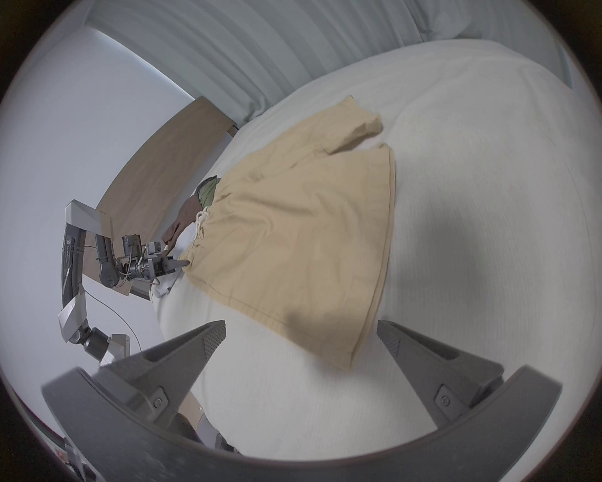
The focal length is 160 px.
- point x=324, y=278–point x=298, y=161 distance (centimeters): 17
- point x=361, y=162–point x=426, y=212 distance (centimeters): 9
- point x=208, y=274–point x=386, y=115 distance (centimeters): 41
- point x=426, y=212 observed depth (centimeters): 11
